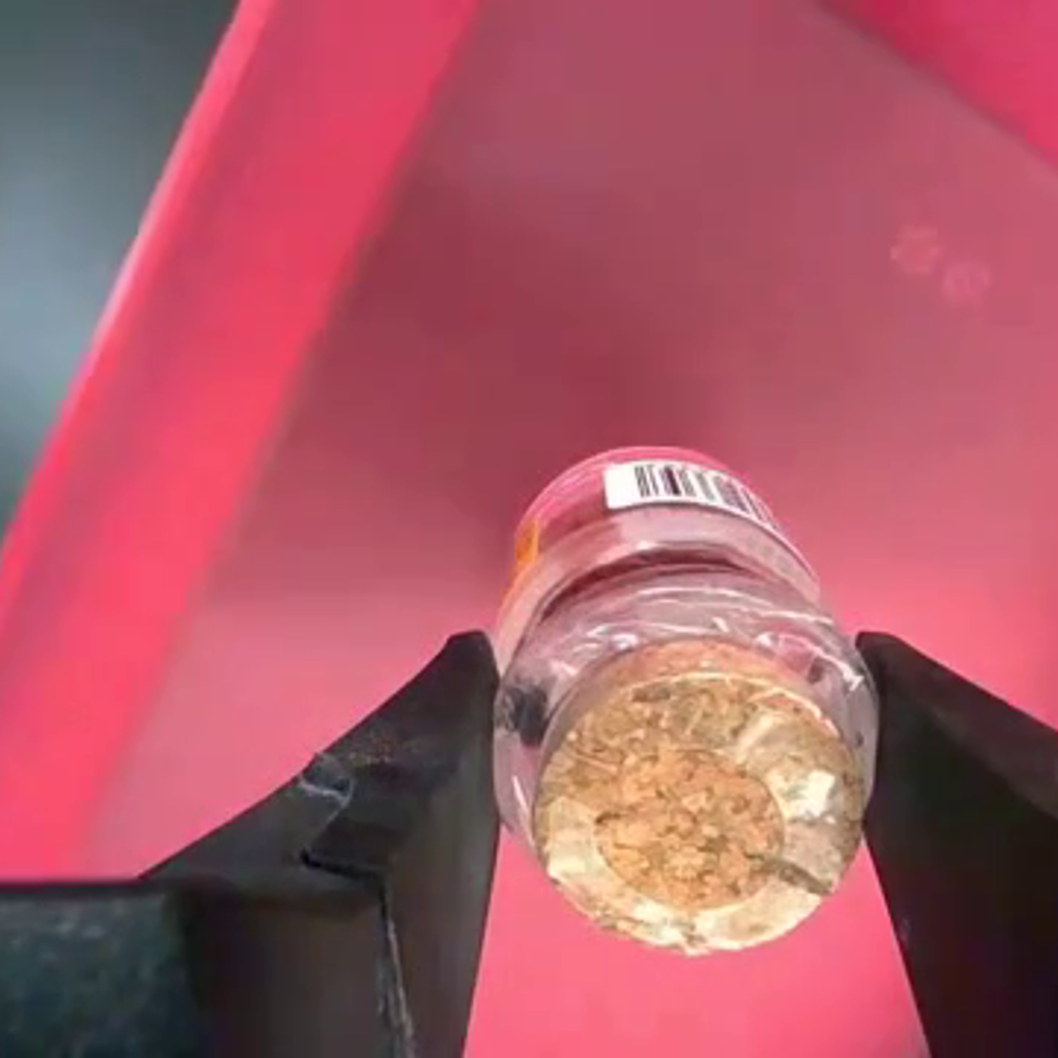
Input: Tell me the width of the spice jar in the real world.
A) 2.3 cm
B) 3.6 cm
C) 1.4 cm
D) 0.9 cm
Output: B) 3.6 cm
